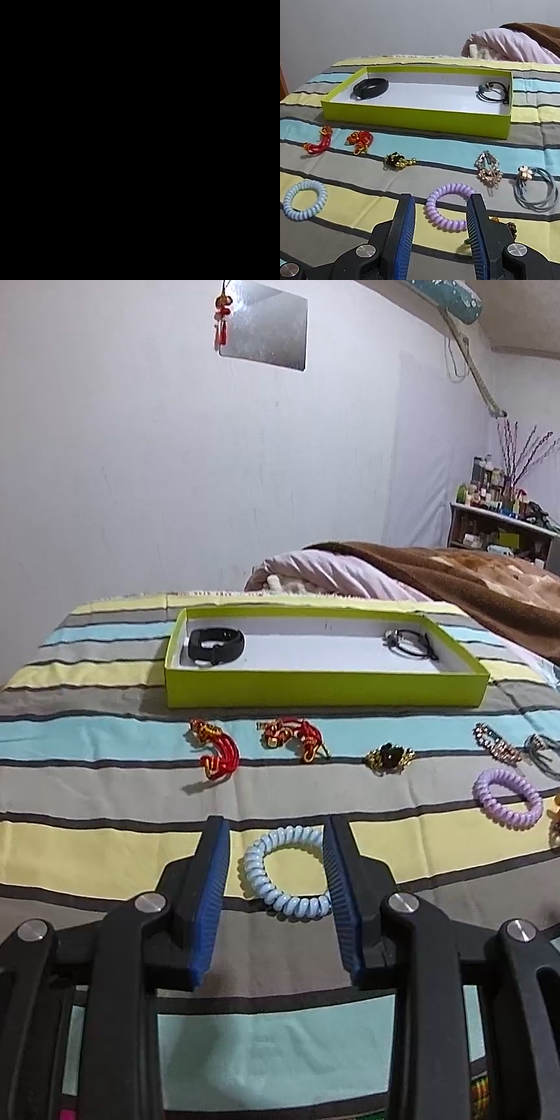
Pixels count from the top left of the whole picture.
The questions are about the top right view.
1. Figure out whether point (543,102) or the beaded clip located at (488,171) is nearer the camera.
The beaded clip located at (488,171).
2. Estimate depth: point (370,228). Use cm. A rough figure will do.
22 cm.
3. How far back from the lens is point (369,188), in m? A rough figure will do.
0.26 m.
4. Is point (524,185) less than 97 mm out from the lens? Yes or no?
No.
